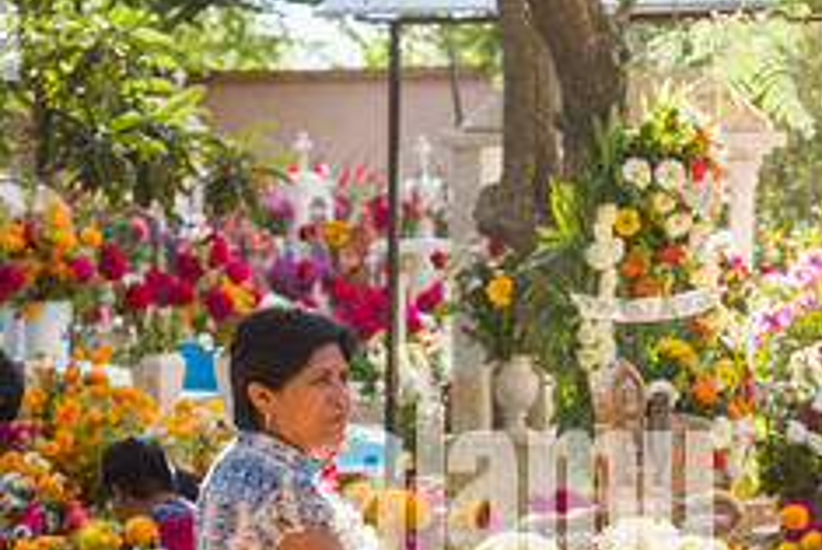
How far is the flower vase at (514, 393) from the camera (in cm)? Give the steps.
Opposite edges: (518, 355), (518, 431)
Actual size ≈ 32.5 cm
Size in the image = 431 − 355 = 76 px
Focal length ≈ 2530 px
Depth = focal length × actual size ÷ size in the image = 2530 × 32.5 ÷ 76 = 1081.9 cm
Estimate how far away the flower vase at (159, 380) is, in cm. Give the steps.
Opposite edges: (165, 352), (165, 410)
Actual size ≈ 26.9 cm
Size in the image = 410 − 352 = 58 px
Depth = focal length × actual size ÷ size in the image = 2530 × 26.9 ÷ 58 = 1173.4 cm
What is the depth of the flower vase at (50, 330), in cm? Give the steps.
Opposite edges: (50, 300), (50, 367)
Actual size ≈ 28.0 cm
Size in the image = 367 − 300 = 67 px
Depth = focal length × actual size ÷ size in the image = 2530 × 28.0 ÷ 67 = 1057.3 cm
